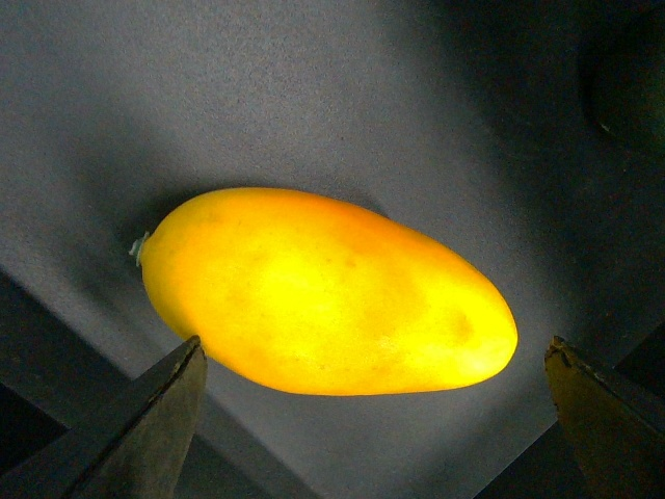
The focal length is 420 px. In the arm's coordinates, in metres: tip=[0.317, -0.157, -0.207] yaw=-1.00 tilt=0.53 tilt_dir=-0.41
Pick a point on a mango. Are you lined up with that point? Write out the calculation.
Mango: pixel (327, 293)
Spot straight below the gripper: (359, 342)
Offset right in the image ≈ -0.006 m
Offset up in the image ≈ 0.012 m
Image right, in the arm's axes = (cos(yaw), sin(yaw)) = (cos(-1.00), sin(-1.00)) = (0.540, -0.841)
Image up, in the arm's axes = (-sin(yaw), cos(yaw)) = (0.841, 0.540)
Move = offset right × image right + offset up × image up = -0.006 × (0.540, -0.841) + 0.012 × (0.841, 0.540) = (0.007, 0.012) m
Goal = tip + move = (0.317, -0.157) + (0.007, 0.012) = (0.324, -0.145) m
Length of the move = √(0.007² + 0.012²) = 0.014 m
Lined up (within 0.02 m)? 0.014 < 0.02, so yes
